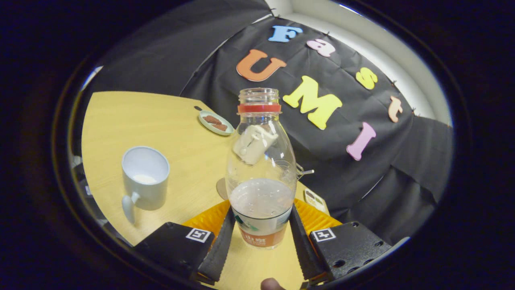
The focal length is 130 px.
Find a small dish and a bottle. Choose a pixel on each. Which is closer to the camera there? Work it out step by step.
Small dish: at (204, 113), depth ≈ 63.9 cm
Bottle: at (262, 164), depth ≈ 9.0 cm
Comparison: 9.0 < 63.9
Answer: bottle
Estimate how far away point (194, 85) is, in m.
0.90
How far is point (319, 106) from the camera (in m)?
0.73
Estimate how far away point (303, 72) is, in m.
0.72
